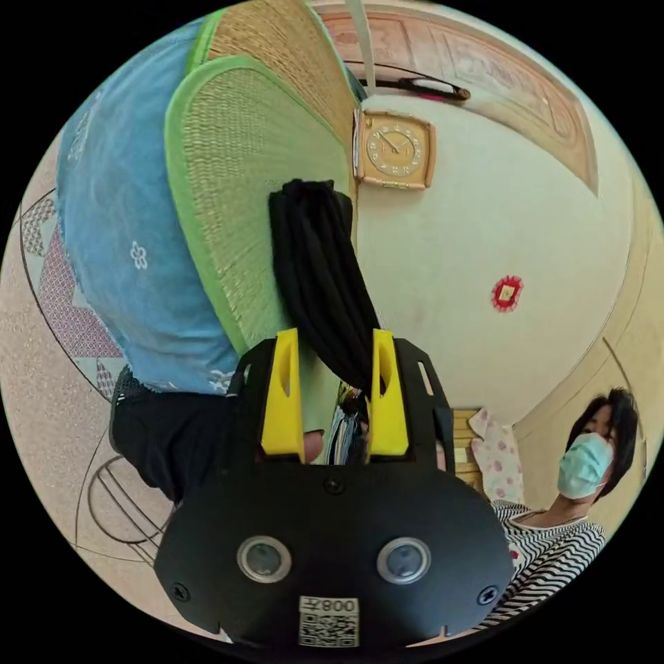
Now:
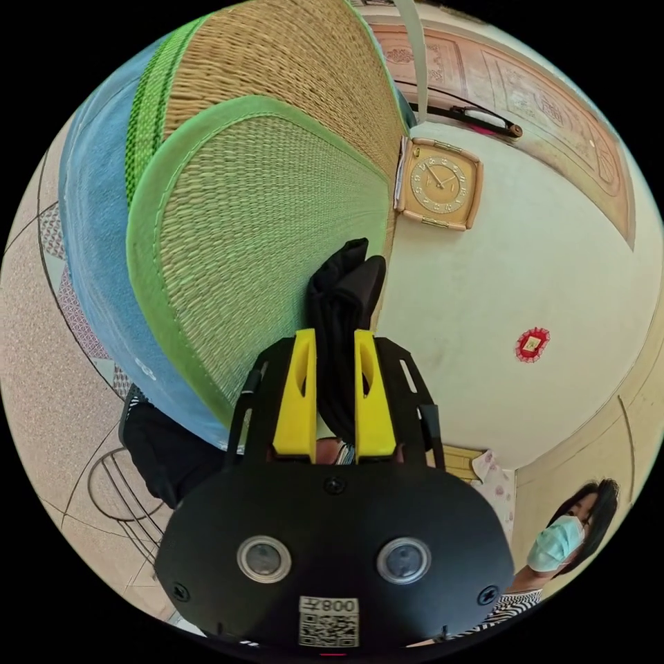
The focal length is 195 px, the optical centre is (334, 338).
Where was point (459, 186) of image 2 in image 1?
[414, 149]
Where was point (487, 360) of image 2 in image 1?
[466, 313]
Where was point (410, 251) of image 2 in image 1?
[375, 216]
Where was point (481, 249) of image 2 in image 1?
[443, 205]
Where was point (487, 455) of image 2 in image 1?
[483, 413]
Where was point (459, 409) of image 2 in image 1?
[448, 368]
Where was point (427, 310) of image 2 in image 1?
[400, 272]
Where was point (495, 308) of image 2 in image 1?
[466, 260]
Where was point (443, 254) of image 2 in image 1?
[407, 214]
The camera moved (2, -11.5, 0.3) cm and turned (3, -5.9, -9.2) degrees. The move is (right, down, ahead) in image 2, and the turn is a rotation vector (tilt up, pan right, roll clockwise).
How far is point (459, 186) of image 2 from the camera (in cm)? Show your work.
In image 1: (414, 149)
Lens distortion: too large to triangulate
Estimated depth ≈ 67.1 cm
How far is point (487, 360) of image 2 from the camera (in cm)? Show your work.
In image 1: (466, 313)
Lens distortion: too large to triangulate
Estimated depth ≈ 118.0 cm
